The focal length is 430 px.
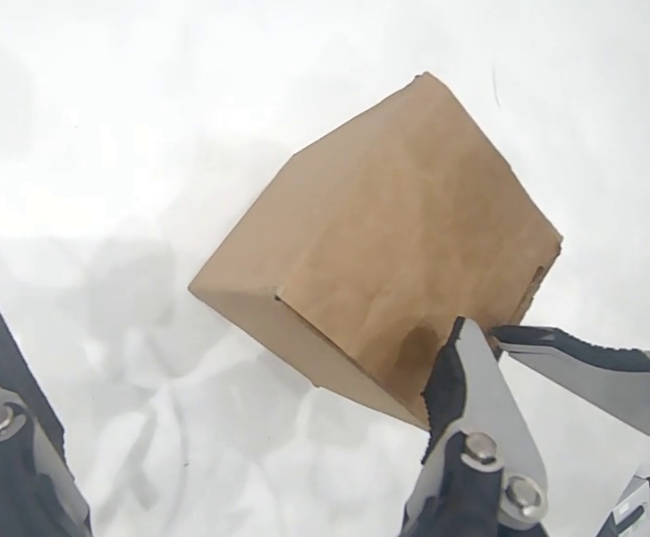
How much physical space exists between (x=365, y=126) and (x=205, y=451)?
14.1 centimetres

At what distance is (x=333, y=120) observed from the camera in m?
0.211

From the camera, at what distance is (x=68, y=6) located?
0.150 m

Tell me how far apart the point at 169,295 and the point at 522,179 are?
220 millimetres

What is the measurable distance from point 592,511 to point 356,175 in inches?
13.28

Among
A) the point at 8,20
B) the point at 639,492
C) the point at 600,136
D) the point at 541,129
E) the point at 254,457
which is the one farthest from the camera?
the point at 639,492

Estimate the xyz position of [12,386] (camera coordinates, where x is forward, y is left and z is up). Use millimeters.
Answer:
(69, 58, -22)

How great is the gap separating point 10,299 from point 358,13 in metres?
0.203

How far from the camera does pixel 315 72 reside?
0.207 metres

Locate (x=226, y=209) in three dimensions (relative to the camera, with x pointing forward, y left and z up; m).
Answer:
(0.181, 0.042, 0.025)

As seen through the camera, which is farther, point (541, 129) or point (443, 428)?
point (541, 129)

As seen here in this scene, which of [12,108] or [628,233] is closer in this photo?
[12,108]

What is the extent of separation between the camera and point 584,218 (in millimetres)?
313

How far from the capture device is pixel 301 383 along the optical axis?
0.651 feet

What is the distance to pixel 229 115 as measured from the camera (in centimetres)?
18.3

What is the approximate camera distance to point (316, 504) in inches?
7.94

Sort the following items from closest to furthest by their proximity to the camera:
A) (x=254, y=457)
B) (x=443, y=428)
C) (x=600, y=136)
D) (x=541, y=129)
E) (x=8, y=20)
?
1. (x=443, y=428)
2. (x=8, y=20)
3. (x=254, y=457)
4. (x=541, y=129)
5. (x=600, y=136)

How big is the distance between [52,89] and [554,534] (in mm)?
387

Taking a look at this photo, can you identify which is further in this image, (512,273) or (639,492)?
(639,492)

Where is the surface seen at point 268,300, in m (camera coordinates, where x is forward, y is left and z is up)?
(0.110, 0.014, -0.008)

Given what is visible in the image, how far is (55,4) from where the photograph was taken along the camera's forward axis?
14.7 centimetres

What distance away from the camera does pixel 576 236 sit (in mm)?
307

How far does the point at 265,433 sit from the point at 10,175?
0.149 metres
